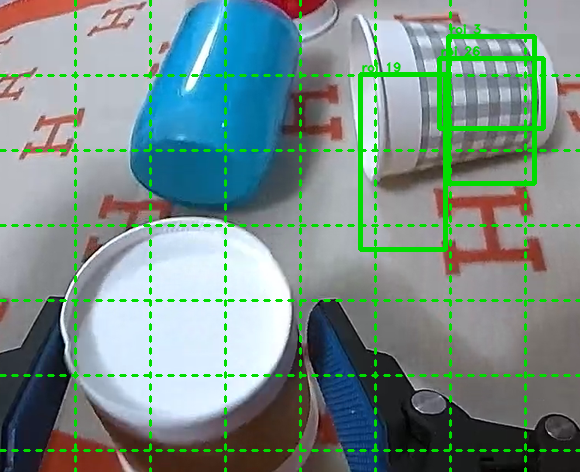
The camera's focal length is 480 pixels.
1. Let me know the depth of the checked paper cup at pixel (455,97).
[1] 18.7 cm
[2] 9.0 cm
1
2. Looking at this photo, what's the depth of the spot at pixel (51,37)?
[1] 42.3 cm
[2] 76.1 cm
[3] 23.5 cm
1
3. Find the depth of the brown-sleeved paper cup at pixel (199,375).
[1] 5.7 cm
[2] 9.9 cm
2
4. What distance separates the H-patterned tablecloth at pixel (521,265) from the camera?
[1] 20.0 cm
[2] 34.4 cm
1
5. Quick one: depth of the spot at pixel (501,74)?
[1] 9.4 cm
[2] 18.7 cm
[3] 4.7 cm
2
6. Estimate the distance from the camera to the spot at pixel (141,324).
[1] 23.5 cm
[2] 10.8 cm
2
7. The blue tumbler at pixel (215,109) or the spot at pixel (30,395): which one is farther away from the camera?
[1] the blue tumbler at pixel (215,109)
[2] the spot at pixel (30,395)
1
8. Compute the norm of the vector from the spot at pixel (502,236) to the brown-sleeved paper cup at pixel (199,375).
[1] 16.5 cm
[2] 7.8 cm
1
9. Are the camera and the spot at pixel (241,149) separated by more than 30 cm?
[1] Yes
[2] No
2
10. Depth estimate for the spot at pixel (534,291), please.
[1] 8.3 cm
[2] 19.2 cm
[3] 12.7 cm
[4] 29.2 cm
2
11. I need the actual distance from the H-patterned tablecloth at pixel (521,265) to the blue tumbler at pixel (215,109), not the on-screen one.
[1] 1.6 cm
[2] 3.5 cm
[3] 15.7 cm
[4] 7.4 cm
3
